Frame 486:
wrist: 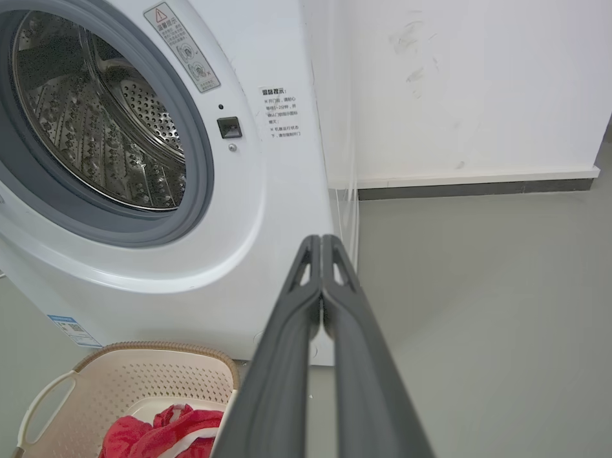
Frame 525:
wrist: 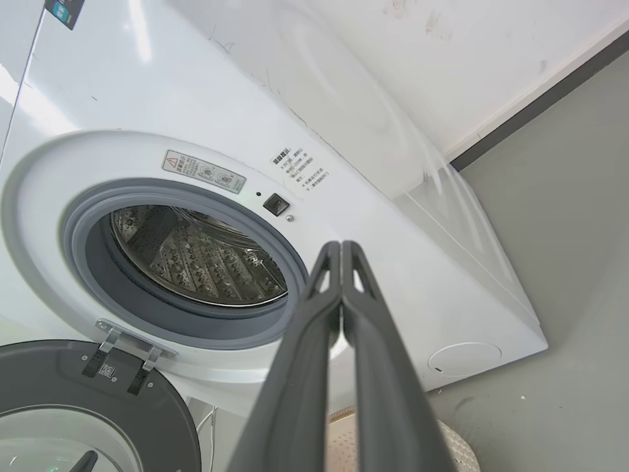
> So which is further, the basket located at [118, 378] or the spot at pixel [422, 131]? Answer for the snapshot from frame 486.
spot at pixel [422, 131]
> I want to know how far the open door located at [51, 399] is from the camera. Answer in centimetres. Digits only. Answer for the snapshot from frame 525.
49.1
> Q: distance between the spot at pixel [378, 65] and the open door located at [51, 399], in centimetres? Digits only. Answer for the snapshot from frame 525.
90.1
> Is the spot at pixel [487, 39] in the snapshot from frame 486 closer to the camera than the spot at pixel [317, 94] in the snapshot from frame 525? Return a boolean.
false
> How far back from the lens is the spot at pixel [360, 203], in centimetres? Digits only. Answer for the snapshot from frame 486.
104.2
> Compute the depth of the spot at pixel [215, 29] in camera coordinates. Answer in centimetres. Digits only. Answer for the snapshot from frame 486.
26.8
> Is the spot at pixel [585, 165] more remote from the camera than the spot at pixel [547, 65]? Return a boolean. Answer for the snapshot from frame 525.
false
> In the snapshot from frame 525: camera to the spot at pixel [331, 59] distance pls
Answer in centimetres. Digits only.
50.5
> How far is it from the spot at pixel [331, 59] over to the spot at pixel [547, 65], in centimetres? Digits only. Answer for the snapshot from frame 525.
58.2
